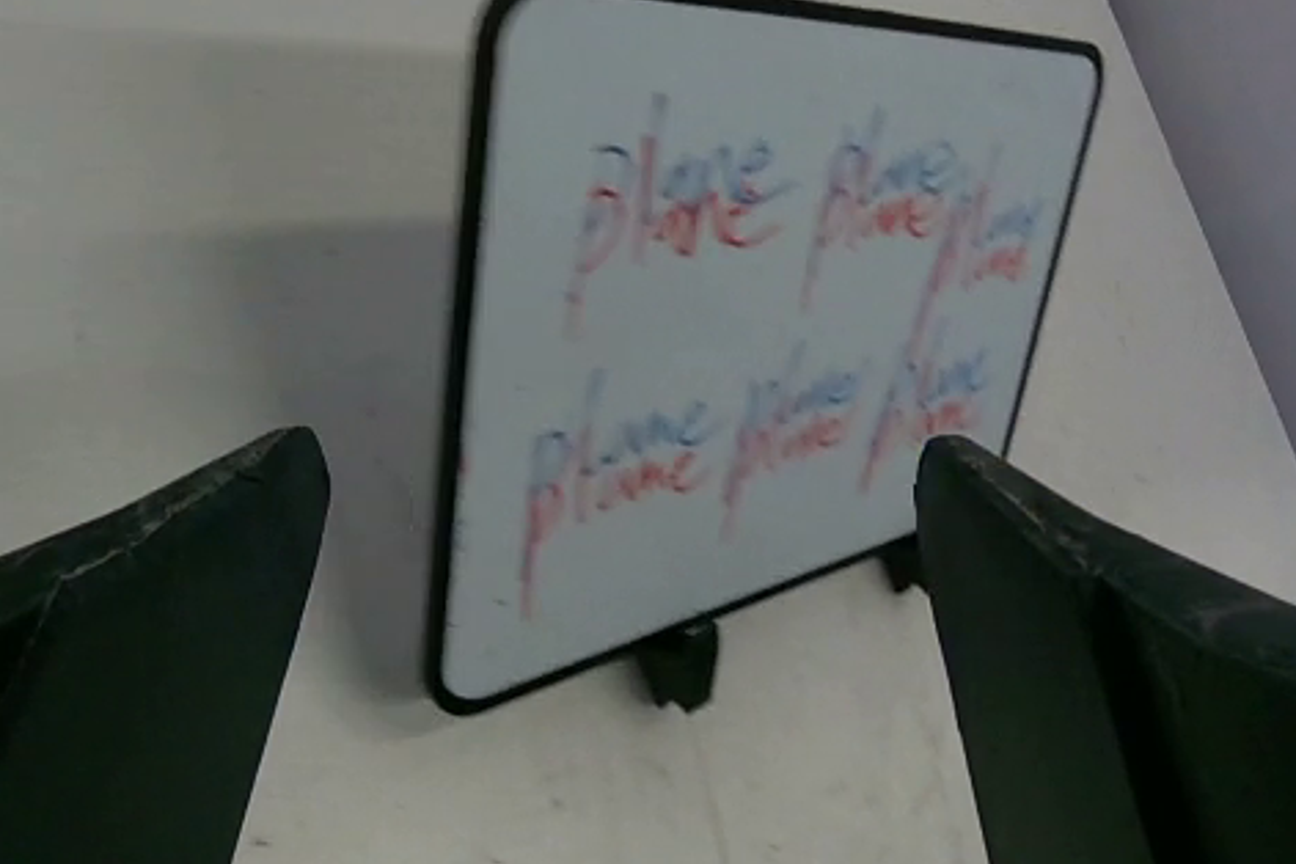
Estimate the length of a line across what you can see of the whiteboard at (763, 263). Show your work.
True span: about 20.7 cm
Edge pixels: (720, 611), (796, 0)
Apparent span = sqrt((796 - 720)^2 + (611 - 0)^2) = 616 px
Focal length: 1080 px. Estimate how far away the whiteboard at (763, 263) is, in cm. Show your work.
Depth = focal length * true span / apparent span = 1080 * 20.7 / 616 = 36.3 cm
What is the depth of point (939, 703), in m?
0.471
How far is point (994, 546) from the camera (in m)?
0.114
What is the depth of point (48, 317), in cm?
30.6
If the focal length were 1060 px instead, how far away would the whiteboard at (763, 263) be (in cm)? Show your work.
Depth = focal length * true span / apparent span = 1060 * 20.7 / 616 = 35.6 cm
